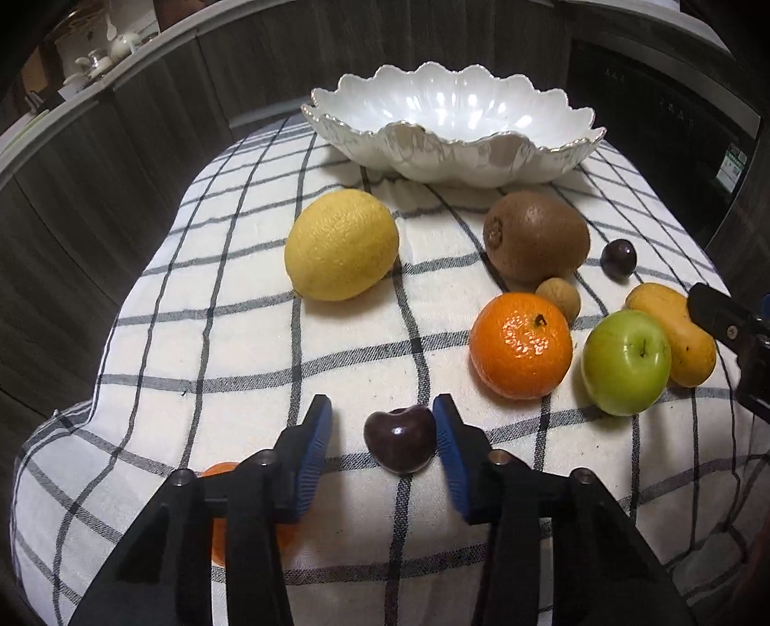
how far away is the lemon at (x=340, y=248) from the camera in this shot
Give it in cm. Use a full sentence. The distance from the camera to the lemon at (x=340, y=248) is 13.0 cm.
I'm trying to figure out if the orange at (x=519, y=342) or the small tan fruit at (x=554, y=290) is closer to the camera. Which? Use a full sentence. Out of the orange at (x=519, y=342) and the small tan fruit at (x=554, y=290), closest to the camera is the orange.
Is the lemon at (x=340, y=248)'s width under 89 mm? Yes
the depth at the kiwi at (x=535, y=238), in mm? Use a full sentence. The kiwi at (x=535, y=238) appears at a camera distance of 129 mm.
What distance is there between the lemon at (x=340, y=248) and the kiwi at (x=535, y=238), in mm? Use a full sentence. Measured in 3D, the distance from the lemon at (x=340, y=248) to the kiwi at (x=535, y=238) is 96 mm.
